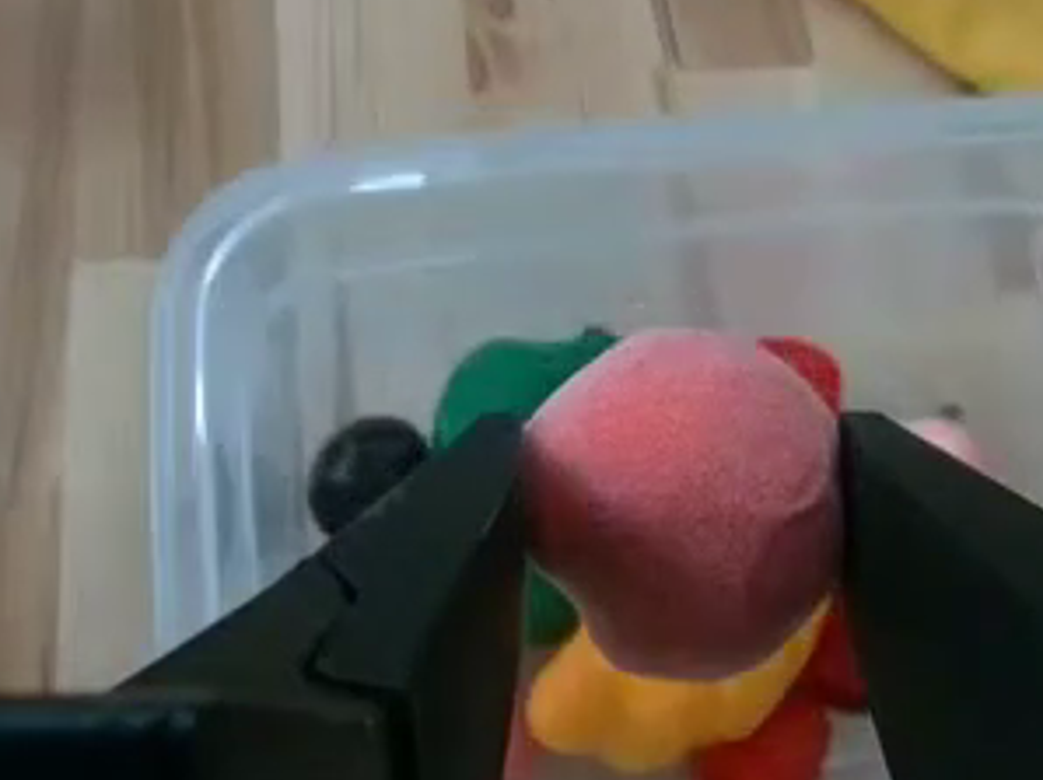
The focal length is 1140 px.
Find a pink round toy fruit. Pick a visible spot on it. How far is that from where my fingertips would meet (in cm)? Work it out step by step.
Where the fingertips would meet: at (700, 474), depth ≈ 11.0 cm
Pink round toy fruit: at (680, 498), depth ≈ 9.4 cm
Forward = object depth - fingertip depth = 9.4 - 11.0 = -1.6 cm
Right of the fingertips ≈ -0.3 cm
Down from the fingertips ≈ -0.1 cm
Straight-line distance = √(forward² + right² + down²) = √((-1.6)² + (-0.3)² + (-0.1)²) = 1.6 cm
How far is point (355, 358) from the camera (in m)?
0.239
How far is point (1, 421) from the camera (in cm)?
22.4
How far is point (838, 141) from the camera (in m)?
0.178
